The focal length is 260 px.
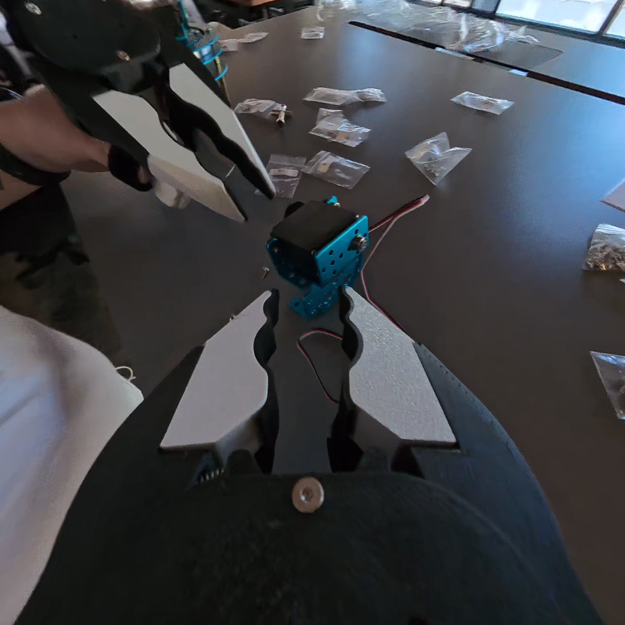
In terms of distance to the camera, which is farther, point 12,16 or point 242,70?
point 242,70

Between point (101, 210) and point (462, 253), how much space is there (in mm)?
342

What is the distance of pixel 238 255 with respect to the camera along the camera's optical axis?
0.730 feet

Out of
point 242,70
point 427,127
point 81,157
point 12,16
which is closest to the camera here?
point 12,16

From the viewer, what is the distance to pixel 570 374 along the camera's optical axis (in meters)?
0.16

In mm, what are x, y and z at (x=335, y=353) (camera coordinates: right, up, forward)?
(15, -27, 174)

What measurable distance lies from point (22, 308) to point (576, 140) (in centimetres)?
227.0

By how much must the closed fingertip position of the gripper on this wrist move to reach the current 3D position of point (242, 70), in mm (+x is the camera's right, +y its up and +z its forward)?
(-113, 386, 279)

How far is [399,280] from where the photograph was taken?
0.660ft

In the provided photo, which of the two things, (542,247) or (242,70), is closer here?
(542,247)

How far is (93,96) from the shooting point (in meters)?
0.15

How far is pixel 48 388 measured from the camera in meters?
0.16

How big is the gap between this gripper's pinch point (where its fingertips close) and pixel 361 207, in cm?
13.5

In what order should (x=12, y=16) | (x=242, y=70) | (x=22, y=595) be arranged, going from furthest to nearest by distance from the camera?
1. (x=242, y=70)
2. (x=12, y=16)
3. (x=22, y=595)

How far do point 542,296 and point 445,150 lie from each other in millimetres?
176

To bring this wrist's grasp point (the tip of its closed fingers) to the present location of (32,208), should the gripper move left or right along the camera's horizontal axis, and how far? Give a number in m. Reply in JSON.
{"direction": "left", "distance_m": 1.311}

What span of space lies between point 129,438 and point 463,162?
13.54 inches

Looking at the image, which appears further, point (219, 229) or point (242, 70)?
point (242, 70)

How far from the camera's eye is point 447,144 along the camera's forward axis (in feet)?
0.88

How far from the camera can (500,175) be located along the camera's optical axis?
0.26 meters

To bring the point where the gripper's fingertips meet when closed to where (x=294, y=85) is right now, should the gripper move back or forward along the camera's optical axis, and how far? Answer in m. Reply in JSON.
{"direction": "forward", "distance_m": 0.237}

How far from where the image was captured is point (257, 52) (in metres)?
0.47

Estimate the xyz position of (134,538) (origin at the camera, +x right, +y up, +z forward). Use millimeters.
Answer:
(-30, -39, 45)

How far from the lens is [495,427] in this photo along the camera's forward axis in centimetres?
6.6

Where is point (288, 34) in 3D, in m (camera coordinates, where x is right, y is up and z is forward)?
(-0.047, 0.545, 0.513)

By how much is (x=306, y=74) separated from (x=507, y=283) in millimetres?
437

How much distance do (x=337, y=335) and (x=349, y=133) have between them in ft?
0.84
